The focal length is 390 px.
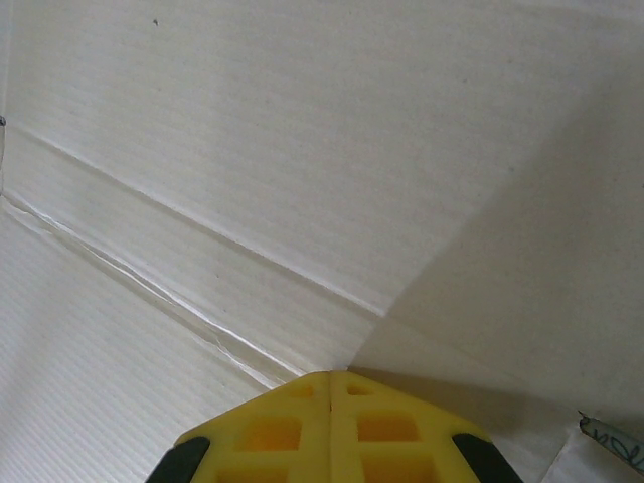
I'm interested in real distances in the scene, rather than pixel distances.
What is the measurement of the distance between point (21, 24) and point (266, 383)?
0.470 feet

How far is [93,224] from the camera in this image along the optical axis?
0.415 feet

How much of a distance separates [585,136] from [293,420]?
0.072 metres

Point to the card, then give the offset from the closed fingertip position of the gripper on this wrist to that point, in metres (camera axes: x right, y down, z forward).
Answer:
(252, 151), offset (-0.019, -0.058, 0.003)

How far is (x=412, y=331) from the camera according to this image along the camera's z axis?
0.084m

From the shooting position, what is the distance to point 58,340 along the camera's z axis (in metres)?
0.143

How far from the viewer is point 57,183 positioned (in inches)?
5.22

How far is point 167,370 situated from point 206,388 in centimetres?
1.6

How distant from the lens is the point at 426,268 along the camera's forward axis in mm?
81

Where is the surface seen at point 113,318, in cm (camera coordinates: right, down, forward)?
(-6.9, 2.5, 12.7)

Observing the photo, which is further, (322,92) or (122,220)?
(122,220)

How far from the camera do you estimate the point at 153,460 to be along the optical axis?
0.416ft

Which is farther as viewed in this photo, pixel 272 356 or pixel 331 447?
pixel 272 356

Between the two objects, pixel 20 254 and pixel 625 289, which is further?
pixel 20 254

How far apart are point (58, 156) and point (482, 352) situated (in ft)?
0.464

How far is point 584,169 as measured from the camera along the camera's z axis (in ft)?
0.221

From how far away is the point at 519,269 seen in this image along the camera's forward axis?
7.3 centimetres

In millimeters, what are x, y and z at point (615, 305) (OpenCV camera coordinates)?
(50, 11, 67)
